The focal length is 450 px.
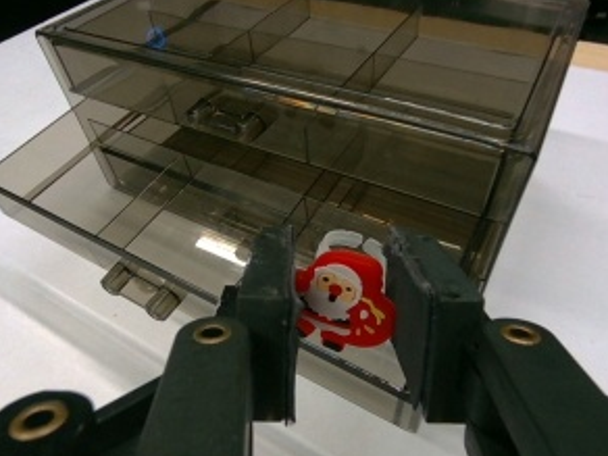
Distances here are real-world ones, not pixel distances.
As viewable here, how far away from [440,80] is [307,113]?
8.0 cm

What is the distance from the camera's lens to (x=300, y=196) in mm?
205

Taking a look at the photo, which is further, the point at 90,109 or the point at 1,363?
the point at 90,109

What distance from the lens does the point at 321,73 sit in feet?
0.787

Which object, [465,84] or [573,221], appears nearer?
[465,84]

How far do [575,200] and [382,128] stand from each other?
0.558ft

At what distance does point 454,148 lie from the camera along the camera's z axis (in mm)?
146

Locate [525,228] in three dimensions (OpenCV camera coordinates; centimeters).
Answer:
(12.3, 0.0, 25.0)

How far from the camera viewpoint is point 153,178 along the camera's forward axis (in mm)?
259

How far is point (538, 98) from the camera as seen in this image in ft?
0.500

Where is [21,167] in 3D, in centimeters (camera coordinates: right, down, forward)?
(-14.3, -3.1, 22.8)

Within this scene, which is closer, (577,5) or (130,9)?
(577,5)

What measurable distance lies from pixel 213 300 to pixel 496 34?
0.192 meters

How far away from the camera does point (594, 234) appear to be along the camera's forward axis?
24.4 cm

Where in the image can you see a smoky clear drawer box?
(311, 78)

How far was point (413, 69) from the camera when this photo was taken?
21.5 cm

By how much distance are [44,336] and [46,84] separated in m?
0.276

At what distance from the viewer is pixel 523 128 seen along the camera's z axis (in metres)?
0.141
